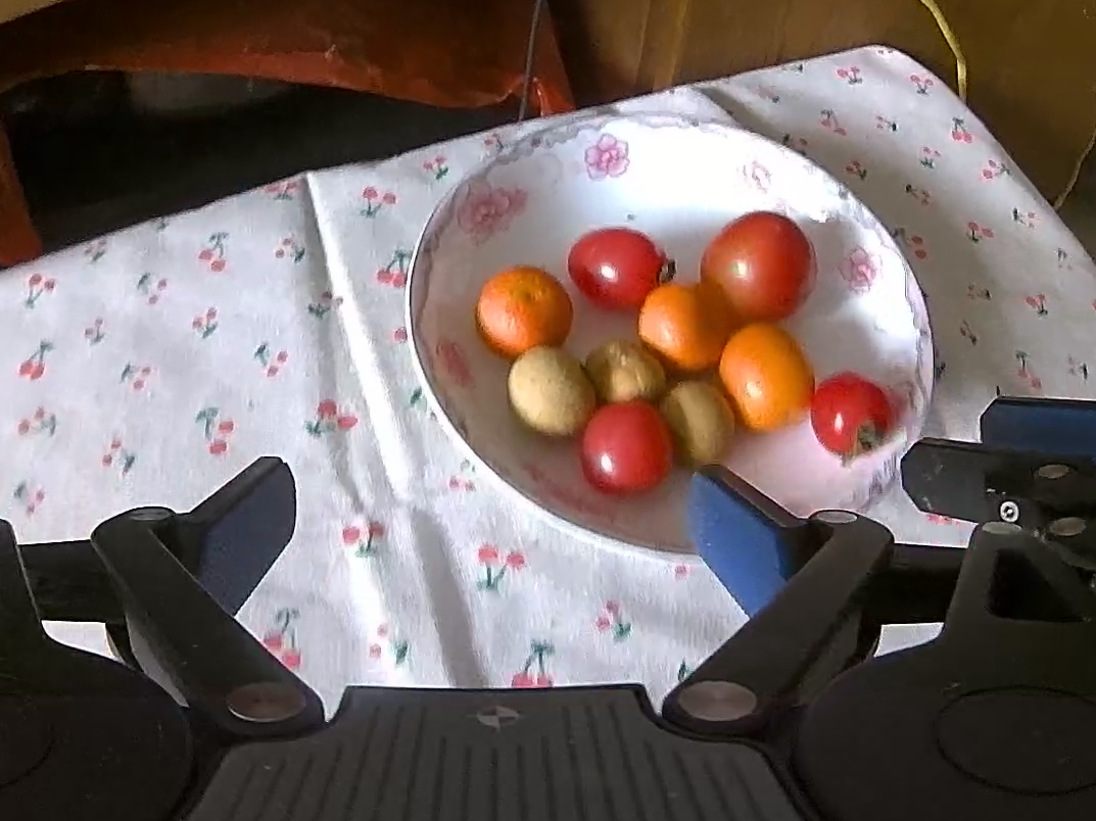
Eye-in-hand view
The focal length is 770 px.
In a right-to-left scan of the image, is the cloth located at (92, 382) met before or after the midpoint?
after
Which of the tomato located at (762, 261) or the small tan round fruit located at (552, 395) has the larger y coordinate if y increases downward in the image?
the small tan round fruit
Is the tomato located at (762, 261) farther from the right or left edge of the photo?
left
